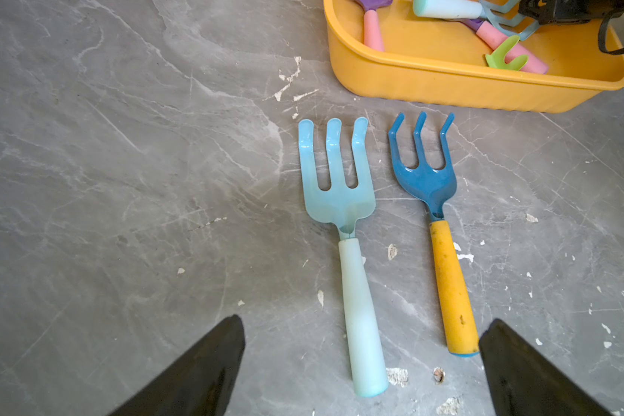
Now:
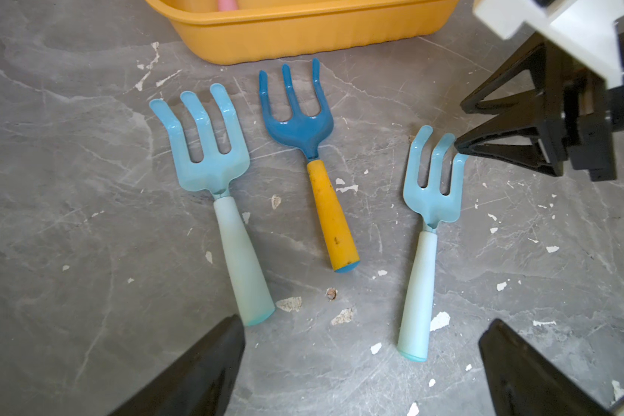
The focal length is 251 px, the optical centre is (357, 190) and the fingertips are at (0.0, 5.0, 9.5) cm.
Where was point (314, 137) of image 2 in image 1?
[438, 192]
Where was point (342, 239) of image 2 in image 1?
[467, 319]
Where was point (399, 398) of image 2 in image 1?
out of view
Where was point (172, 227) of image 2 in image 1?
[289, 254]
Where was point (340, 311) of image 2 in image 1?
[446, 399]
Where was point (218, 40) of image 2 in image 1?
[372, 75]
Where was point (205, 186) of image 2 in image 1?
[331, 219]
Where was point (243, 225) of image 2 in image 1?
[365, 276]
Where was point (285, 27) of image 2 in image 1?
[437, 79]
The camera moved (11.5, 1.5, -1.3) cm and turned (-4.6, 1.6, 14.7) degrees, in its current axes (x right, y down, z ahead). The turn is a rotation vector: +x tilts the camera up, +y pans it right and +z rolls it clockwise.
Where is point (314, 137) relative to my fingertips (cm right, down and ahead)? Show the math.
Match in image 1: (438, 192)
Lens distortion: small
With the camera's turn undone = (438, 192) rotated by (4.6, -1.6, -14.7) degrees = (426, 152)
Disparity in x = 426 − 314 = 112 px
Pixels from centre = 426 − 357 = 69 px
Depth = (focal length × move right − pixels from centre × move ahead) ÷ disparity = (251 × 11.5 − 69 × (-1.3)) ÷ 112 = (2886.5 − (-89.7)) ÷ 112 = 2976.2 ÷ 112 = 26.6 cm
Right of the camera ≈ -4.6 cm
Down from the camera ≈ -5.3 cm
Offset = (right, down, depth) − fingertips = (-4.6, -5.3, 26.6) − (0.0, 5.0, 9.5) = (-4.6, -10.3, 17.1) cm
Between the fingers? no
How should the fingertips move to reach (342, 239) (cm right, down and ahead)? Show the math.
Match in image 1: (467, 319)
Lens distortion: small
With the camera's turn undone = (467, 319) rotated by (4.6, -1.6, -14.7) degrees = (481, 264)
Disparity in x = 481 − 342 = 139 px
Pixels from centre = 481 − 357 = 124 px
Depth = (focal length × move right − pixels from centre × move ahead) ÷ disparity = (251 × 11.5 − 124 × (-1.3)) ÷ 139 = (2886.5 − (-161.2)) ÷ 139 = 3047.7 ÷ 139 = 21.9 cm
Right of the camera ≈ -1.3 cm
Down from the camera ≈ 4.0 cm
Offset = (right, down, depth) − fingertips = (-1.3, 4.0, 21.9) − (0.0, 5.0, 9.5) = (-1.3, -1.0, 12.4) cm
Between the fingers? no
